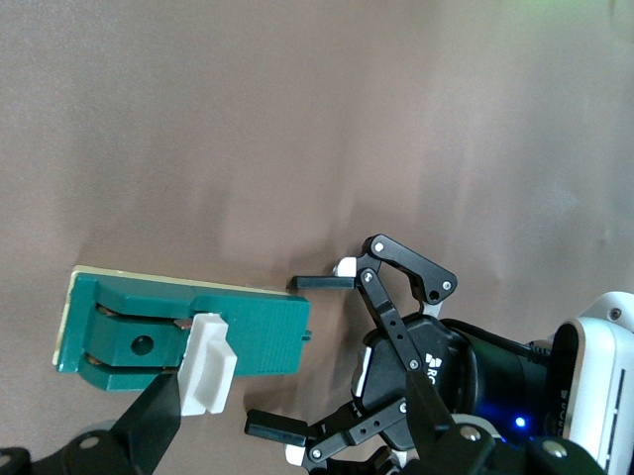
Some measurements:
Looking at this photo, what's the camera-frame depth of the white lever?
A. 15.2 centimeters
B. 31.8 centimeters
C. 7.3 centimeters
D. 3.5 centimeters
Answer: A. 15.2 centimeters
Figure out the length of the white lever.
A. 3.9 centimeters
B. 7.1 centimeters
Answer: A. 3.9 centimeters
